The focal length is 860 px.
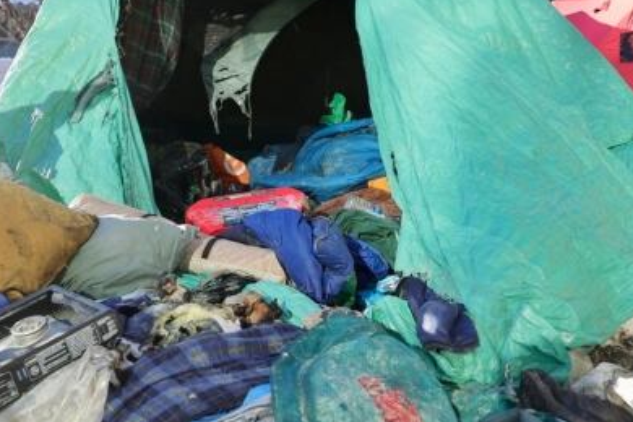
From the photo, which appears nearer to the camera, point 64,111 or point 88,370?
point 88,370

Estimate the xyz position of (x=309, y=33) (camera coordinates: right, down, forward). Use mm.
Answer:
(-67, -1450, 7029)

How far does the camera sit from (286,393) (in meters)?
2.52

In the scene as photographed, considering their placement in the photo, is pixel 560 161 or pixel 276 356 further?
pixel 560 161

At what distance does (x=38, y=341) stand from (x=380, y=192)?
9.65ft

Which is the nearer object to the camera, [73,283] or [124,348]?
[124,348]

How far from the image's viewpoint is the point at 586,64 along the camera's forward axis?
4.64 metres

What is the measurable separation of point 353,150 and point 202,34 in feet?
5.13

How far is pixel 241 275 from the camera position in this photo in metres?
3.85

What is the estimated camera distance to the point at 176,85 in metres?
6.66

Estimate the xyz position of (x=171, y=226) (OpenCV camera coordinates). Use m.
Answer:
(-0.70, 0.07, 4.07)

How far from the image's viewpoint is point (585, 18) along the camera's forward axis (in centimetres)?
931

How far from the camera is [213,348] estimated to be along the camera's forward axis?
279 cm

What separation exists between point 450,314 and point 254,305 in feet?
2.43

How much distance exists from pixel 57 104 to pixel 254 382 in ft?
10.2

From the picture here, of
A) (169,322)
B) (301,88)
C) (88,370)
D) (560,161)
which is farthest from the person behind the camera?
(301,88)

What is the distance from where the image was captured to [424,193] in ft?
12.2

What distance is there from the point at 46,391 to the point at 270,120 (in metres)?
5.05

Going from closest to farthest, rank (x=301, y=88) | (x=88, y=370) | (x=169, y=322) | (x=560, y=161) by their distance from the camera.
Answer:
(x=88, y=370)
(x=169, y=322)
(x=560, y=161)
(x=301, y=88)

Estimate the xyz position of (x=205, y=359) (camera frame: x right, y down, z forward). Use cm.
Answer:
(-36, 47, 272)

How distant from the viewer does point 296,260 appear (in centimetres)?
397

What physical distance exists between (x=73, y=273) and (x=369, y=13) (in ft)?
6.05

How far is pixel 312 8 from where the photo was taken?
270 inches
